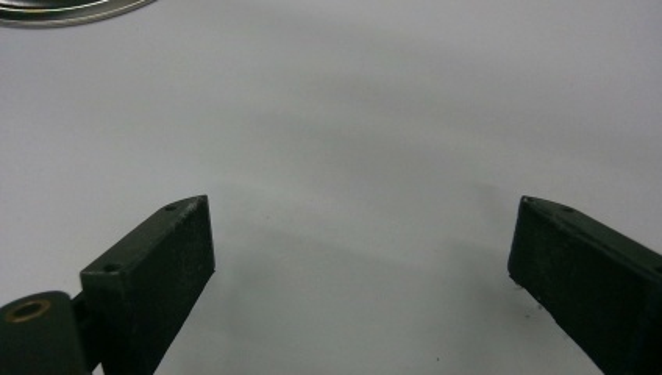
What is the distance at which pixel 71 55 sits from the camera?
146 mm

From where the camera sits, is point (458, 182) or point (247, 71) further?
point (247, 71)

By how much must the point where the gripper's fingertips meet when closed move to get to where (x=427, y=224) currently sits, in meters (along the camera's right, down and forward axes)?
(0.024, 0.006, 0.004)

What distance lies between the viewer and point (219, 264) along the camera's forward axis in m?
0.109

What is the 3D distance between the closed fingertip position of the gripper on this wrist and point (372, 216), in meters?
0.008

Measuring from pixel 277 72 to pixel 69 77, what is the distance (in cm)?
8.7

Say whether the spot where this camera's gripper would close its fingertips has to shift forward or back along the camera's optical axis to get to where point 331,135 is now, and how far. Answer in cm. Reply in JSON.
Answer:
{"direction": "forward", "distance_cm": 1.9}

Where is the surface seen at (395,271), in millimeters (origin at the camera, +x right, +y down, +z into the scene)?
(21, 27, 110)

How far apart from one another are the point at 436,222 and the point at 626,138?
0.292 ft

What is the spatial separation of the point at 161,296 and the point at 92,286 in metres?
0.013

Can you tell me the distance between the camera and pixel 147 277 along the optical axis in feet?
0.200

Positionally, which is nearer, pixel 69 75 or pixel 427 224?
pixel 427 224

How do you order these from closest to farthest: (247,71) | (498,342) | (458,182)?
(498,342) < (458,182) < (247,71)

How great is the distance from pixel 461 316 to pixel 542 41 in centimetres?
13.3

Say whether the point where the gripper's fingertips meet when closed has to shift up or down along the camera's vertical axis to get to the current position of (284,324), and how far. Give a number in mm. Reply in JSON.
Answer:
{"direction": "down", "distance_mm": 35}

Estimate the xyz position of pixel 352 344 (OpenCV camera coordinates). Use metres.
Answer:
(0.006, 0.047, 0.100)

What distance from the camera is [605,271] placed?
0.061m

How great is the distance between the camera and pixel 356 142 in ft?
0.427

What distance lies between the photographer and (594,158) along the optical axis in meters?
0.130

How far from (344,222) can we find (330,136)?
1.38 inches

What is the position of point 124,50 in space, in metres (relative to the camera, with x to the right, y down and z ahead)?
(-0.091, -0.060, 0.148)

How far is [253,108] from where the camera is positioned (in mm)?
136

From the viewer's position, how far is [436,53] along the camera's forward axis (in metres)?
0.151

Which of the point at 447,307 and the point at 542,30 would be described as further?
the point at 542,30

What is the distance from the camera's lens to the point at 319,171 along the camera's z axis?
125 millimetres

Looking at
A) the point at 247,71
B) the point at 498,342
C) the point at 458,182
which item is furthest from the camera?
the point at 247,71

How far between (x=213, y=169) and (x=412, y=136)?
0.251 ft
